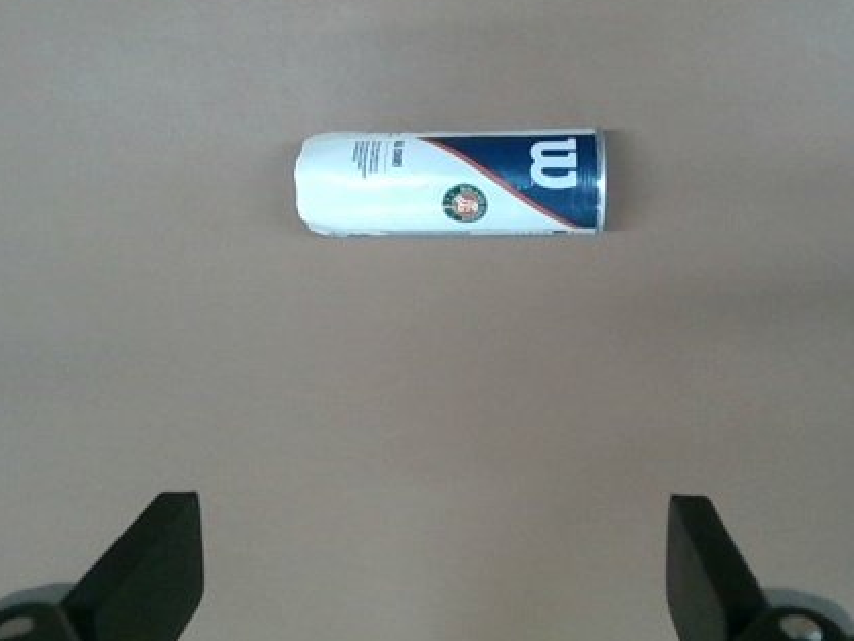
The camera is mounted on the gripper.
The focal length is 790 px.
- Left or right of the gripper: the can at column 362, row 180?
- left
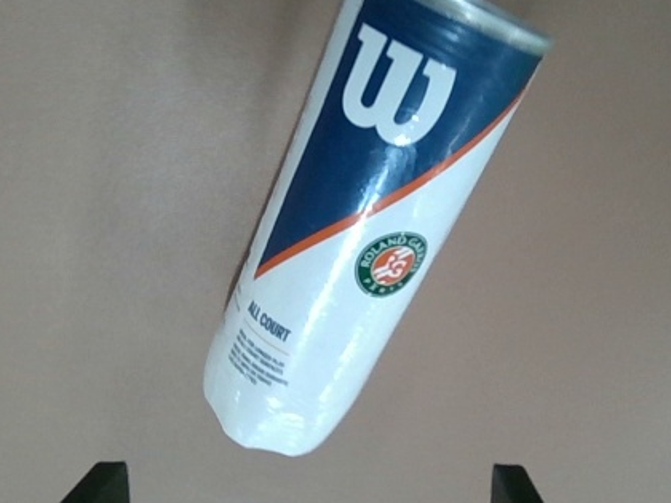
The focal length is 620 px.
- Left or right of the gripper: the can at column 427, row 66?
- right
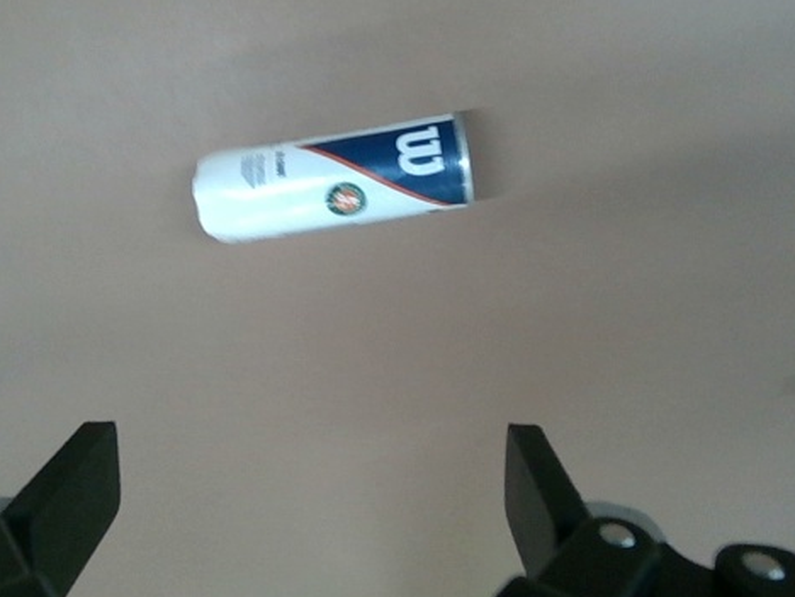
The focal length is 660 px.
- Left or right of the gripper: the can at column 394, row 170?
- right
